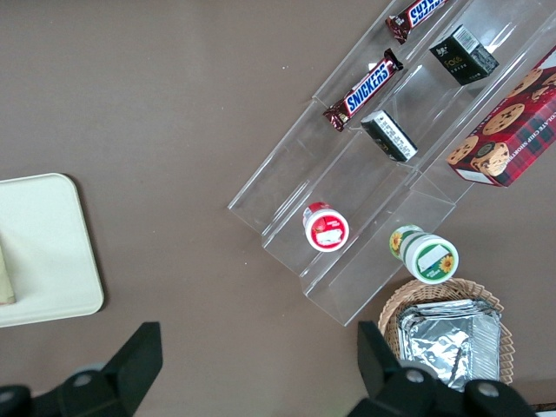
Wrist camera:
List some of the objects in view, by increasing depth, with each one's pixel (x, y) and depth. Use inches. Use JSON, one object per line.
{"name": "white plastic jar", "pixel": [430, 258], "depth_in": 14.9}
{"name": "white plastic jar", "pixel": [326, 229], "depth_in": 15.7}
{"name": "chocolate candy bar", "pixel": [379, 125], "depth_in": 16.6}
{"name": "chocolate candy bar", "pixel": [339, 114], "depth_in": 20.1}
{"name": "clear acrylic tray", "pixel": [313, 161], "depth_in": 23.6}
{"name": "round wicker basket", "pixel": [415, 292], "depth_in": 25.0}

